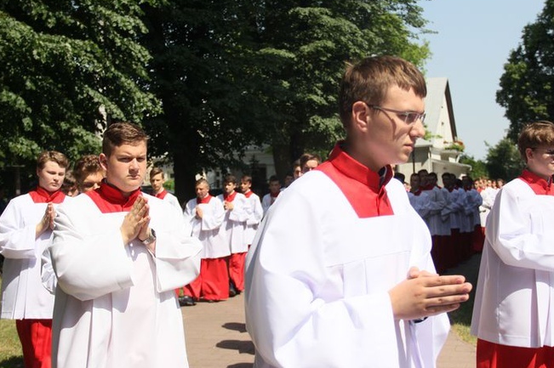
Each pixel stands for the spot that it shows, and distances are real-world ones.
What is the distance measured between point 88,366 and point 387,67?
2373 mm

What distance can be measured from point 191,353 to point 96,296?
4.61 meters

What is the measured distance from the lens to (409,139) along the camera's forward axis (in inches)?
106

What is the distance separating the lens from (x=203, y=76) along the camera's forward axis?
21.4m

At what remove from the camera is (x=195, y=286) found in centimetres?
1233

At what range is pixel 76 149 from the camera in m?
14.2

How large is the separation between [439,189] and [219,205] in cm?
703

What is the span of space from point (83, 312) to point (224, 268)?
919cm

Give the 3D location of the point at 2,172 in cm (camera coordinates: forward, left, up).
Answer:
(1631, 631, 27)

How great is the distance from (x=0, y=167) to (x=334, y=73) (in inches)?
701

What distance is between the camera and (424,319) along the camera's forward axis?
2.78 m

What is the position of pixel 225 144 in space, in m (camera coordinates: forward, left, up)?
(23.67, 1.74, 1.31)

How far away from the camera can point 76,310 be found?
401cm

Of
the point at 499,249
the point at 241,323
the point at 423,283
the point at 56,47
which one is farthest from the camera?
the point at 56,47

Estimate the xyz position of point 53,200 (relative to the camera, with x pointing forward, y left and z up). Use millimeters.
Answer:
(6179, 1953, -141)

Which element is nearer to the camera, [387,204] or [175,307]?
[387,204]

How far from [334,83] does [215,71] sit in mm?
8359

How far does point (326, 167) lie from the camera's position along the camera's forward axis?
280 cm

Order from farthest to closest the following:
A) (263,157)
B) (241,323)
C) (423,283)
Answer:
(263,157) → (241,323) → (423,283)

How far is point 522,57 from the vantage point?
43730mm

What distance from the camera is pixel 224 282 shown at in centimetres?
1297

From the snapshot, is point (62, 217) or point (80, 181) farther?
point (80, 181)

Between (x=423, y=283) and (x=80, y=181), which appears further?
(x=80, y=181)
